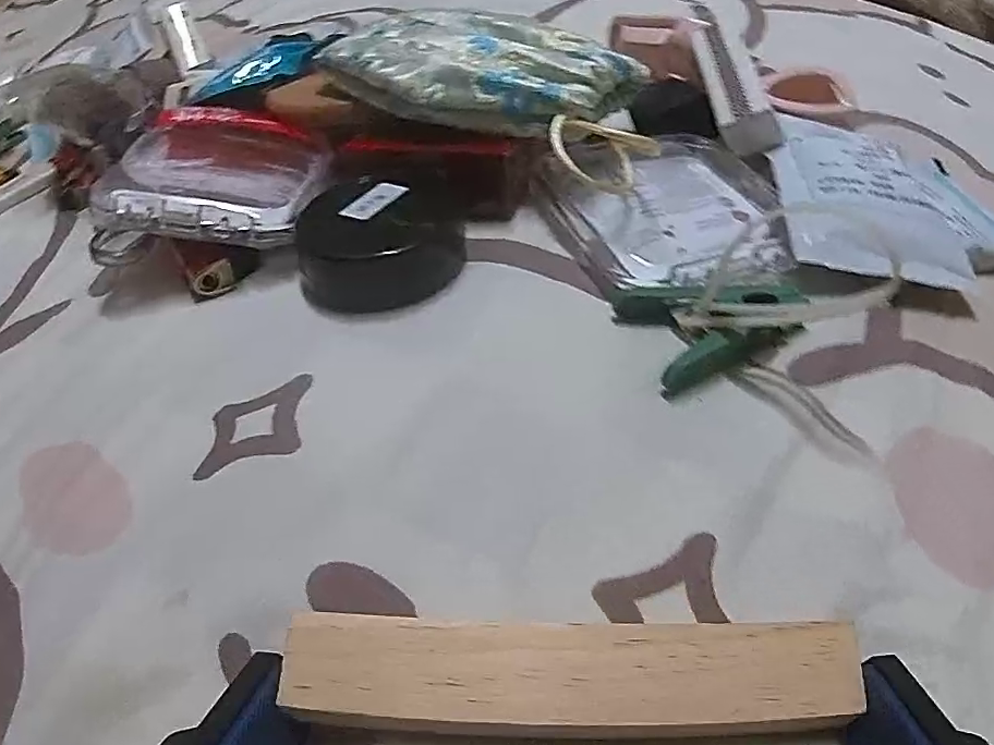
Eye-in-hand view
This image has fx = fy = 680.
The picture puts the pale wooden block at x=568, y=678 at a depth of 10.3 cm.
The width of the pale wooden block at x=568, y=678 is 1.8 cm.
